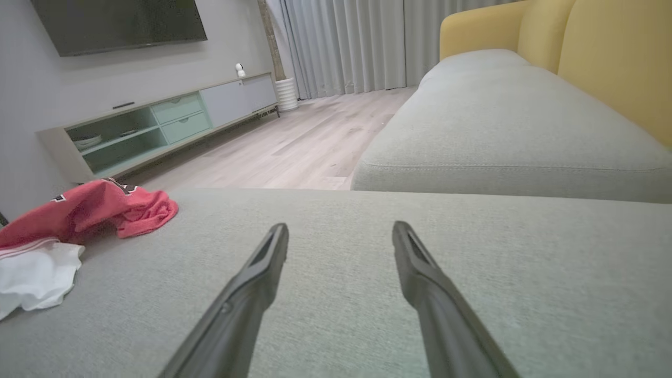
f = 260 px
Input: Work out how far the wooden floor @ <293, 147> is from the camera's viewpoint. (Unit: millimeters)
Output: 1920 mm
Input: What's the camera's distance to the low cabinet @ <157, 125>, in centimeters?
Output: 183.9 cm
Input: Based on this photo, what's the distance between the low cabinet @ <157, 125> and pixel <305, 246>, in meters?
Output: 2.120 m
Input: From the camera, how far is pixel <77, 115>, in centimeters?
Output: 166.9 cm
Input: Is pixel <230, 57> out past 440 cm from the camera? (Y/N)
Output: N
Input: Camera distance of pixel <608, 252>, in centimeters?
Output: 19.3 cm
